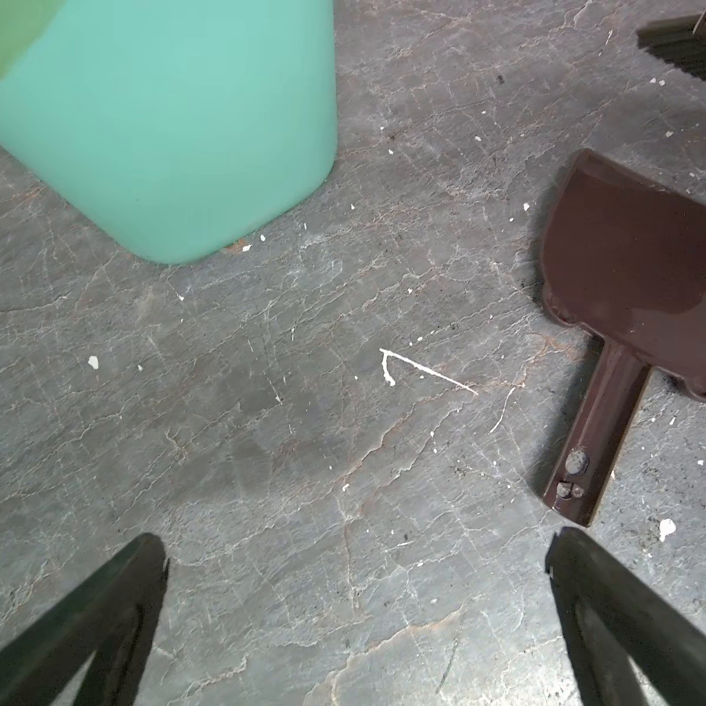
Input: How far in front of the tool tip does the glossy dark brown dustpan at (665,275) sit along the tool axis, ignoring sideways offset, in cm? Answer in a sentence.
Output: In the pointing direction, the distance still to close between the jaws and the glossy dark brown dustpan is 20.5 centimetres.
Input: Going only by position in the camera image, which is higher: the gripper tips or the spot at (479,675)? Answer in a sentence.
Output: In the camera image, the gripper tips appear higher than the spot at (479,675).
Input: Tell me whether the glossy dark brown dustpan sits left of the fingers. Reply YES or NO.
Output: NO
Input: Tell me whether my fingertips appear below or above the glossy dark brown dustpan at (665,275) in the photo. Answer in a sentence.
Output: The fingertips appear below the glossy dark brown dustpan at (665,275) in the photo.
